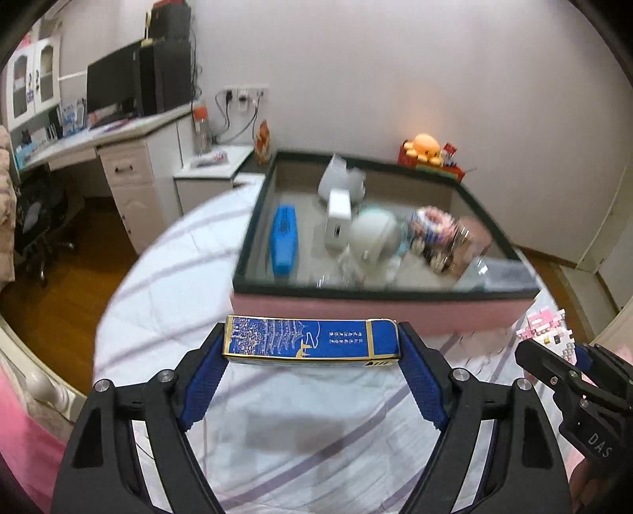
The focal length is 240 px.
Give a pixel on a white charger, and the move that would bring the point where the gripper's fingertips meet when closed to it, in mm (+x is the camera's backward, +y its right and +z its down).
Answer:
(338,223), offset (-105, 27, -70)

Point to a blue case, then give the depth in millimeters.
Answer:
(284, 237), 233 millimeters

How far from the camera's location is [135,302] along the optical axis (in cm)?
17.8

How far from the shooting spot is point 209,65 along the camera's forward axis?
89.2 cm

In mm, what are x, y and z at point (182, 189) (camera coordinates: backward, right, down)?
(-1009, -607, -335)

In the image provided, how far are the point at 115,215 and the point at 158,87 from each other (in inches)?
46.12

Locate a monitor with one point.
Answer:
[115, 83]

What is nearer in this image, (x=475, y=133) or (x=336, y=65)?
(x=336, y=65)

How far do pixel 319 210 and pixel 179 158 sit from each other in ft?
3.360

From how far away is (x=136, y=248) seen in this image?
1.089 meters

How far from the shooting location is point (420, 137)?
0.994 m

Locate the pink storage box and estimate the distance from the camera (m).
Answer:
(379, 312), 0.160 m

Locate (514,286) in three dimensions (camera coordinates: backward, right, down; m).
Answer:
(-0.157, 0.179, 0.023)

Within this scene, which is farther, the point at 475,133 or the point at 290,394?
the point at 475,133

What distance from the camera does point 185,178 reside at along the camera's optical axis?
3.180ft

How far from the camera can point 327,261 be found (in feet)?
0.788

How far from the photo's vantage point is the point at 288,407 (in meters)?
0.139

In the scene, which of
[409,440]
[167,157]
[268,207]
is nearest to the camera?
[409,440]

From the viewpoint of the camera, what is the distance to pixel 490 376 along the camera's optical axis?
157mm

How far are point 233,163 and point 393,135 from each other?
0.849m
